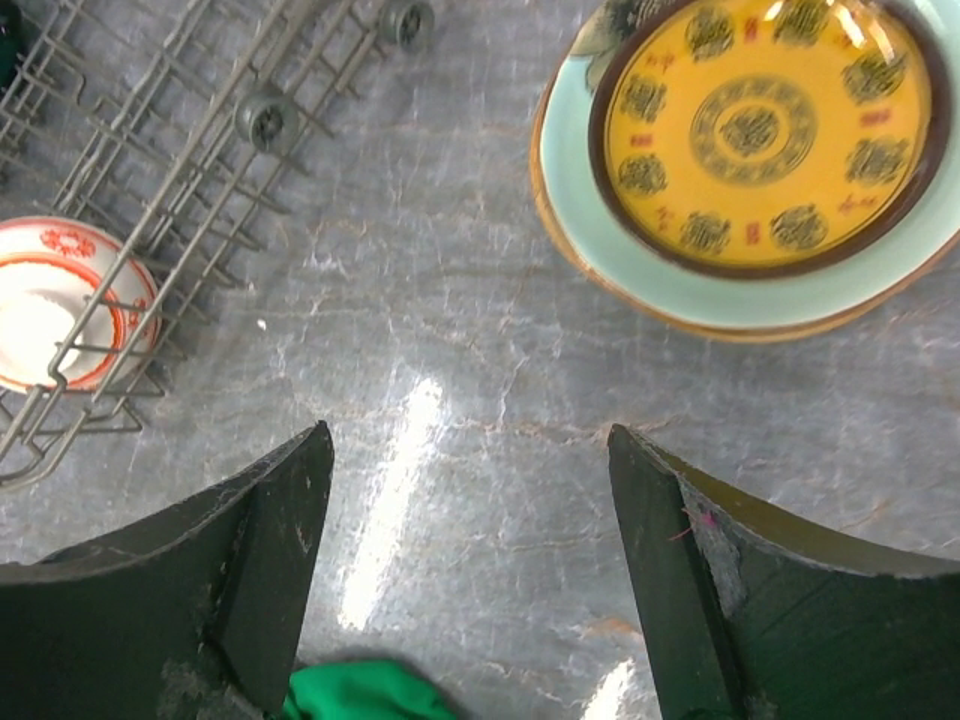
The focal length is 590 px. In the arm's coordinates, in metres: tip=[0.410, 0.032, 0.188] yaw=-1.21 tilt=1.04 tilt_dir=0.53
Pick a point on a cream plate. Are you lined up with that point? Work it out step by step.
Cream plate: at (782, 308)
Where the gripper would land if lowered straight down: (563, 447)
Offset right in the picture ≈ 0.104 m
Offset up in the picture ≈ 0.059 m
Picture right, in the arm's axes = (cos(yaw), sin(yaw)) = (cos(-1.21), sin(-1.21)) = (0.353, -0.936)
Picture up, in the arm's axes = (-sin(yaw), cos(yaw)) = (0.936, 0.353)
Move = offset right × picture right + offset up × picture up = 0.104 × (0.353, -0.936) + 0.059 × (0.936, 0.353) = (0.092, -0.077) m
New position = tip + move = (0.410, 0.032) + (0.092, -0.077) = (0.502, -0.045) m
Length of the move = √(0.092² + (-0.077)²) = 0.120 m
Lined up (within 0.02 m)? 0.120 ≥ 0.02, so no
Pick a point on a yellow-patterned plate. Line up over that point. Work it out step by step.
Yellow-patterned plate: at (768, 134)
Where the gripper would land if lowered straight down: (563, 447)
Offset right in the picture ≈ 0.106 m
Offset up in the picture ≈ 0.146 m
Picture right, in the arm's axes = (cos(yaw), sin(yaw)) = (cos(-1.21), sin(-1.21)) = (0.353, -0.936)
Picture up, in the arm's axes = (-sin(yaw), cos(yaw)) = (0.936, 0.353)
Move = offset right × picture right + offset up × picture up = 0.106 × (0.353, -0.936) + 0.146 × (0.936, 0.353) = (0.174, -0.048) m
New position = tip + move = (0.410, 0.032) + (0.174, -0.048) = (0.584, -0.016) m
Length of the move = √(0.174² + (-0.048)²) = 0.180 m
Lined up before the move (within 0.02 m)? 0.180 ≥ 0.02, so no
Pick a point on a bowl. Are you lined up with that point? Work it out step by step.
Bowl: at (54, 258)
Where the gripper would land if lowered straight down: (563, 447)
Offset right in the picture ≈ -0.271 m
Offset up in the picture ≈ 0.106 m
Picture right, in the arm's axes = (cos(yaw), sin(yaw)) = (cos(-1.21), sin(-1.21)) = (0.353, -0.936)
Picture up, in the arm's axes = (-sin(yaw), cos(yaw)) = (0.936, 0.353)
Move = offset right × picture right + offset up × picture up = -0.271 × (0.353, -0.936) + 0.106 × (0.936, 0.353) = (0.004, 0.291) m
New position = tip + move = (0.410, 0.032) + (0.004, 0.291) = (0.414, 0.323) m
Length of the move = √(0.004² + 0.291²) = 0.291 m
Lined up (within 0.02 m)? 0.291 ≥ 0.02, so no
